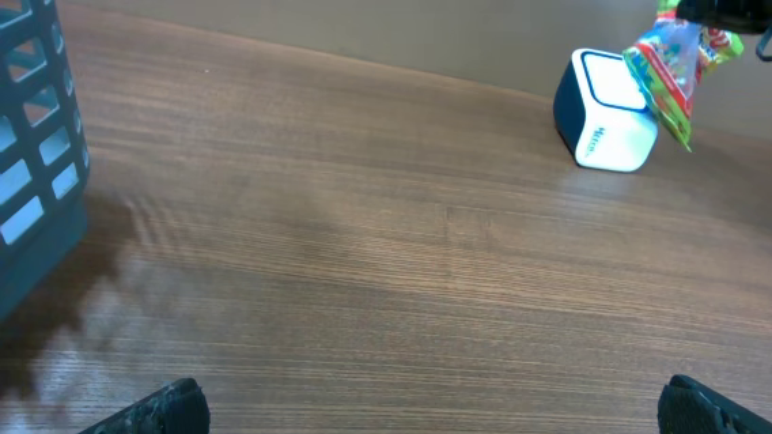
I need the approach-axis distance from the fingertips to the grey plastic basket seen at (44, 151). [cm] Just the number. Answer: 14
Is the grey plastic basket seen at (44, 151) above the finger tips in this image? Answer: yes
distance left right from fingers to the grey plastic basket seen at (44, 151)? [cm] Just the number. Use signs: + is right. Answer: -19
